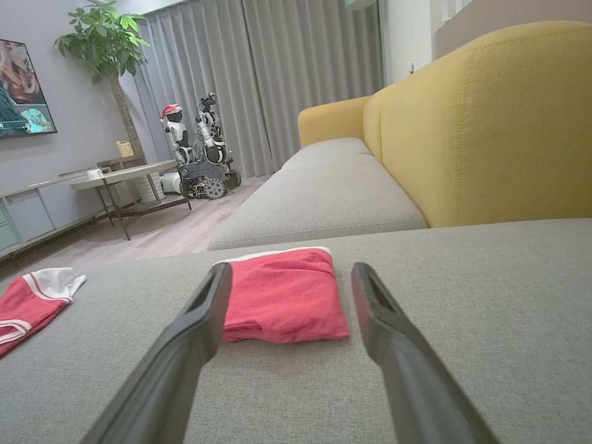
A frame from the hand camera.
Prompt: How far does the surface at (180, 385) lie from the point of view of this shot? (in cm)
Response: 6.4 cm

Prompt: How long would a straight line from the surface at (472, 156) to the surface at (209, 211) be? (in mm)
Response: 2245 mm

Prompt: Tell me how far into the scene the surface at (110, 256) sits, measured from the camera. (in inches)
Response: 73.6 in

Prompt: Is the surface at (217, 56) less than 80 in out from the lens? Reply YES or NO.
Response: NO

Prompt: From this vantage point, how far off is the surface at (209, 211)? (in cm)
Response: 256.8 cm

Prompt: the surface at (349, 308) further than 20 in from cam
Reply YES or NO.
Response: NO

